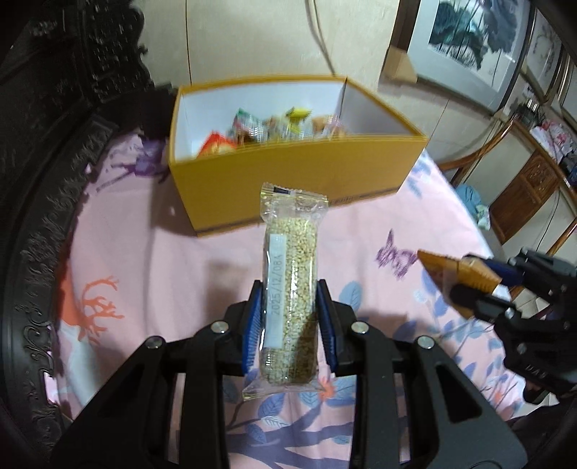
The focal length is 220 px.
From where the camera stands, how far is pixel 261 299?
0.349 ft

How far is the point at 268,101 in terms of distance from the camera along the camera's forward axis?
363 mm

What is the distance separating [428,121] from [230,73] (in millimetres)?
649

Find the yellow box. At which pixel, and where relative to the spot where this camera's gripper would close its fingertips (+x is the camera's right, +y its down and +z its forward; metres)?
[289, 180], offset (0.001, -0.087, 0.104)

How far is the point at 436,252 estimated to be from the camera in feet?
0.94

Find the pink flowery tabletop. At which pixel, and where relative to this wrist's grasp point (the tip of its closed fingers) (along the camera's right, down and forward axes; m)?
(144, 260), offset (-0.180, 0.004, 0.106)

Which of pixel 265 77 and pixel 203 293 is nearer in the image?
pixel 203 293

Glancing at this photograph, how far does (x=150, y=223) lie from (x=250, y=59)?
38.9 centimetres

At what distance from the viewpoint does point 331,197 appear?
0.28m

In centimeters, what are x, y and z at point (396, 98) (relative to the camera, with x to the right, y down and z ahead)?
(31.6, -38.4, 50.9)

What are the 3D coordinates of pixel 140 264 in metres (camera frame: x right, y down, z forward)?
(-0.187, 0.044, 0.233)

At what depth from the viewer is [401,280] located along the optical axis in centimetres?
25.5

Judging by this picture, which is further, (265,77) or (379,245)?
(265,77)

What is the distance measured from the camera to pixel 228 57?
354 mm

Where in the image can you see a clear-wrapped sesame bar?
(290,307)

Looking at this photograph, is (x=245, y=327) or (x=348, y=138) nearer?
(x=245, y=327)

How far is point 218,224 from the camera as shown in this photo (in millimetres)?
255

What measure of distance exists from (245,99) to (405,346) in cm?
41.1

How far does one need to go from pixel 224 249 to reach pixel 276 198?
0.488 ft

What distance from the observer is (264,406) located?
16.4cm
